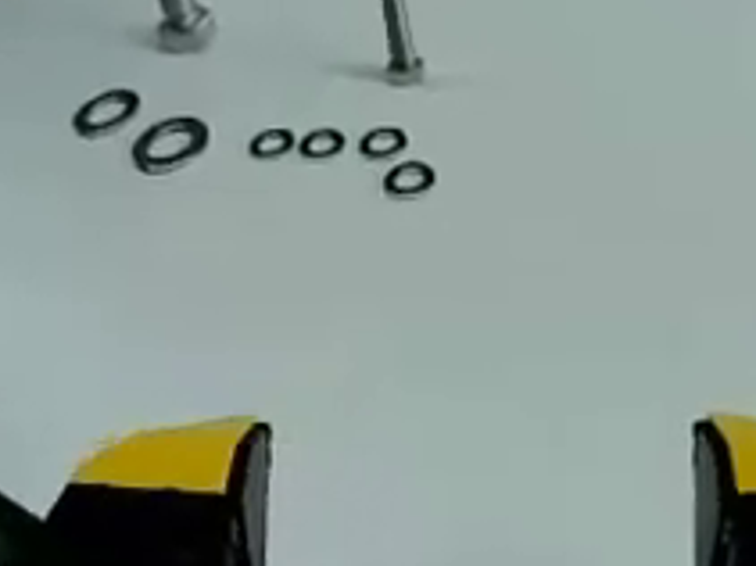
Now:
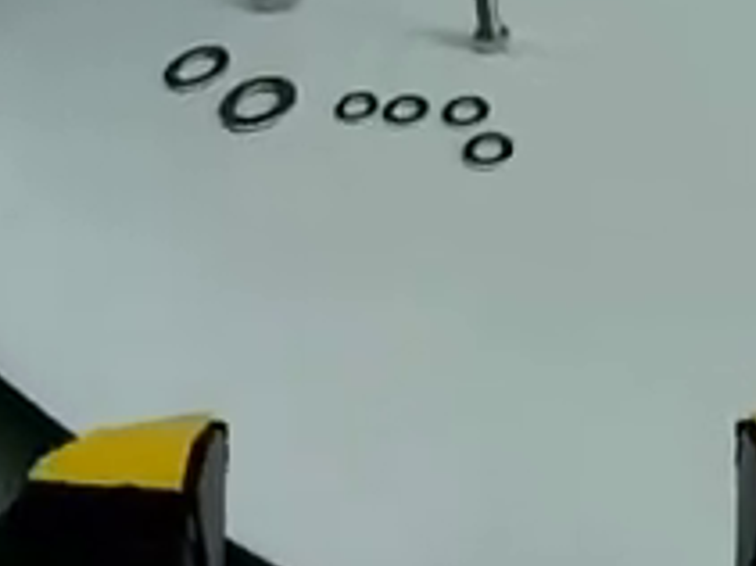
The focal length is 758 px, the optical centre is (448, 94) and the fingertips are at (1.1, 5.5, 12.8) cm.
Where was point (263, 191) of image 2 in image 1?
[177, 234]
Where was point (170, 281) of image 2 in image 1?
[88, 329]
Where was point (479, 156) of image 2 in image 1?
[400, 186]
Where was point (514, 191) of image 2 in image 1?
[437, 221]
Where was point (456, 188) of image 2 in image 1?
[378, 219]
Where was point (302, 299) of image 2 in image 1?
[226, 341]
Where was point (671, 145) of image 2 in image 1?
[596, 165]
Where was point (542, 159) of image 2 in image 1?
[465, 187]
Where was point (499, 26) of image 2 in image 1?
[414, 58]
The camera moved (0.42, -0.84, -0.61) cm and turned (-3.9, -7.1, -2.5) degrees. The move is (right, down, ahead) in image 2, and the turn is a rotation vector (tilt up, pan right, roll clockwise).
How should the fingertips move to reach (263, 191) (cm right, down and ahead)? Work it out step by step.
Same point in image 1: (177, 234)
Lens distortion: too large to triangulate
Depth by eye ≈ 28.9 cm
Right of the camera ≈ -7.2 cm
Down from the camera ≈ 3.8 cm
Offset = (right, down, depth) - fingertips = (-7.2, 3.8, 28.9) - (1.1, 5.5, 12.8) = (-8.3, -1.7, 16.1) cm
If I closed now, would that point be between the fingertips? no
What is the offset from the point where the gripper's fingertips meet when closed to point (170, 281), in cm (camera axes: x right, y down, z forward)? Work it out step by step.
Same point in image 1: (88, 329)
Lens distortion: too large to triangulate
Depth by eye ≈ 25.7 cm
Right of the camera ≈ -10.1 cm
Down from the camera ≈ 6.8 cm
Offset = (right, down, depth) - fingertips = (-10.1, 6.8, 25.7) - (1.1, 5.5, 12.8) = (-11.2, 1.3, 12.9) cm
If I closed now, would that point be between the fingertips? no
